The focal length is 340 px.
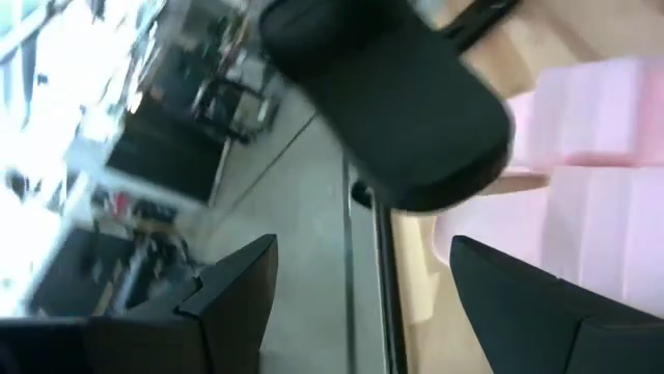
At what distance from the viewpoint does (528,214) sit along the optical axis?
11.58 inches

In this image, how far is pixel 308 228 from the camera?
8.865 feet

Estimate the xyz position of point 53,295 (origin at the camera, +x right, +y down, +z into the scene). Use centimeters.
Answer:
(-200.5, 74.7, 236.6)

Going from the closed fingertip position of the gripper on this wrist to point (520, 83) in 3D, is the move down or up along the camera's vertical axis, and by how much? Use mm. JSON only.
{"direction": "up", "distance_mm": 160}

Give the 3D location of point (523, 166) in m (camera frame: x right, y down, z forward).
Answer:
(0.174, -0.022, 0.309)

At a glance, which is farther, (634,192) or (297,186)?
(297,186)

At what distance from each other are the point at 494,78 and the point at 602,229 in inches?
12.50

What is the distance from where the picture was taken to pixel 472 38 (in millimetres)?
542

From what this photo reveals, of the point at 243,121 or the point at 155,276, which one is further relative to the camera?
the point at 243,121

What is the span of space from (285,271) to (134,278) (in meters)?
1.190

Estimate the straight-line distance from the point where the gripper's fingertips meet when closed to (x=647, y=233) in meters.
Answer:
0.212

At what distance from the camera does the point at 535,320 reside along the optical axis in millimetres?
68

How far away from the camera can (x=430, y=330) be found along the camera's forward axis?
0.417m

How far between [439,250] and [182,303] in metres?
0.326

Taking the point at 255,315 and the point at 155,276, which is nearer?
the point at 255,315

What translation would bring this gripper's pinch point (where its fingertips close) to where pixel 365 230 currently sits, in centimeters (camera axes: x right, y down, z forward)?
(17.9, 22.4, 196.6)

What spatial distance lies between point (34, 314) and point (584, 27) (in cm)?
317.7

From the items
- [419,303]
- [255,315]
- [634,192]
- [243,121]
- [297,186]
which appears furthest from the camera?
[243,121]

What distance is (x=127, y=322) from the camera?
4.1 centimetres

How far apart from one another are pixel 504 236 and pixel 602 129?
11.4cm

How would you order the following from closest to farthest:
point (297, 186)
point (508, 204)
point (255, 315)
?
point (255, 315) < point (508, 204) < point (297, 186)

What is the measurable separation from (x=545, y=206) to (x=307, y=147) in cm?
310.3

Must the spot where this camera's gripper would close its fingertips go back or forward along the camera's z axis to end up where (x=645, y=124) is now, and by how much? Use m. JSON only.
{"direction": "forward", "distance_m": 0.125}

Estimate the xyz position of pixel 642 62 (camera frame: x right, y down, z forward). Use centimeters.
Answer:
(23.4, -9.7, 25.3)

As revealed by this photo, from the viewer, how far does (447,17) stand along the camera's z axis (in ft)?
2.027

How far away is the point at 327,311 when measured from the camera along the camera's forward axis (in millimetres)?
2106

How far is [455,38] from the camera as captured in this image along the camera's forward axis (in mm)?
561
